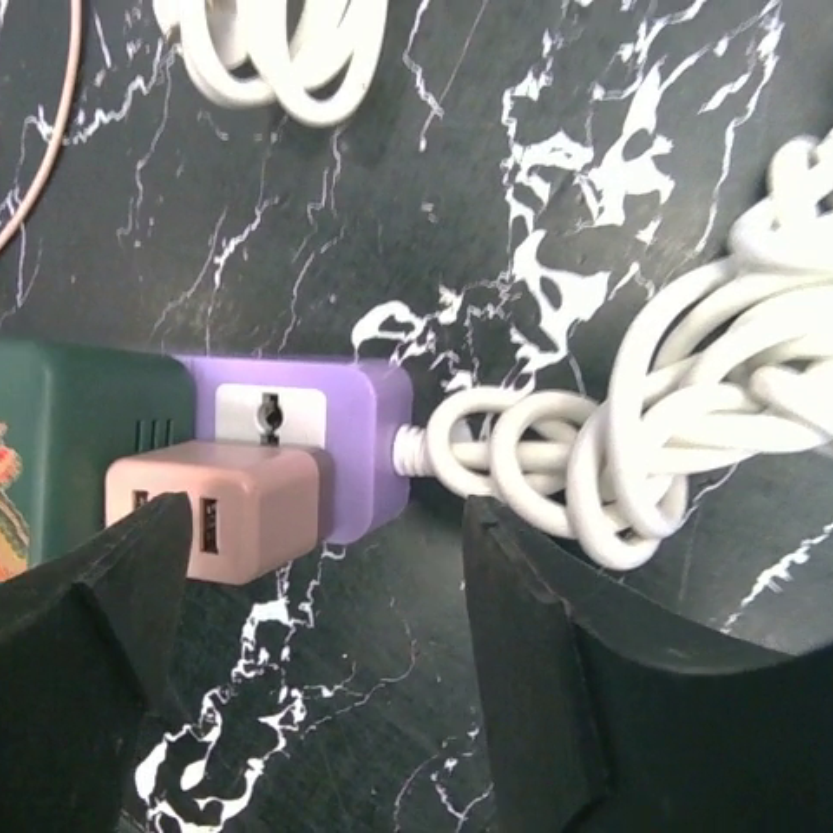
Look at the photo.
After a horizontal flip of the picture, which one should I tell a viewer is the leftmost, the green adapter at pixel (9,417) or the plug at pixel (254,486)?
the plug
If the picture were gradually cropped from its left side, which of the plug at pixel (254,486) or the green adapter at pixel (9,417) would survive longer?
the plug
